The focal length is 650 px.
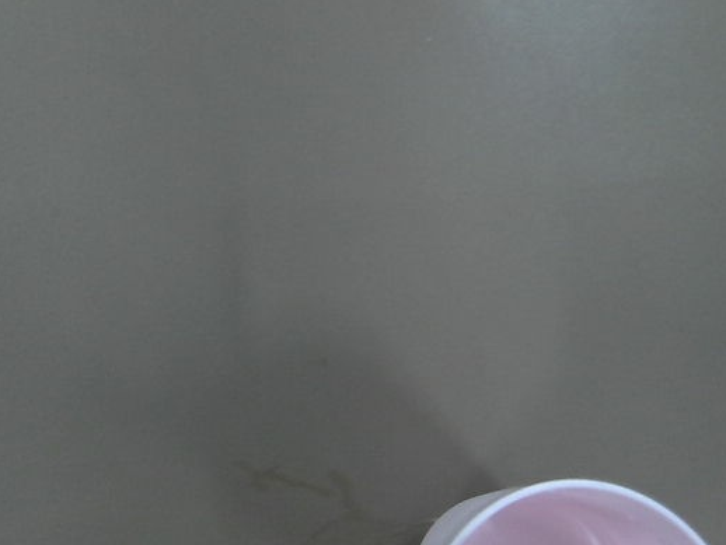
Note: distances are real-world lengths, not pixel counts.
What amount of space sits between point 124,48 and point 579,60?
192 mm

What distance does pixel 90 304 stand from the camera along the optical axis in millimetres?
247

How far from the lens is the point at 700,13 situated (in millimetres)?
290

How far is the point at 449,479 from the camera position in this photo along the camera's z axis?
0.782 feet

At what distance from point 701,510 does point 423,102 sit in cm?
19.3

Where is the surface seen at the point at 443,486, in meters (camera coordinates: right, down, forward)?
(0.030, 0.079, 0.238)

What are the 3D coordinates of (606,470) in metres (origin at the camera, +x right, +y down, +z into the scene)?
(0.092, 0.075, 0.242)

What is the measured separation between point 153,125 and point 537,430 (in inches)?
7.59

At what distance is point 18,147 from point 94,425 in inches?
4.47

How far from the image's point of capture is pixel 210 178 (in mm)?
261

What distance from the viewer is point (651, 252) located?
0.864 feet

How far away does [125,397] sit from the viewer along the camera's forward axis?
0.786 ft

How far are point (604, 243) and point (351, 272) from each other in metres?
0.104

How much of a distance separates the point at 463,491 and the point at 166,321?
0.419ft

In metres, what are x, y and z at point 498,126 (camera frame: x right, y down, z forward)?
(0.056, -0.061, 0.273)

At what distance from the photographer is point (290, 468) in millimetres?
237

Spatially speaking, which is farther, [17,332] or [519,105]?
[519,105]

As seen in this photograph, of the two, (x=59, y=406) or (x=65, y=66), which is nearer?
(x=59, y=406)

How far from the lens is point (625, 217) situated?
10.48 inches

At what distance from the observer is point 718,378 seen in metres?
0.253

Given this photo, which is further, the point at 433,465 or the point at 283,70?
the point at 283,70
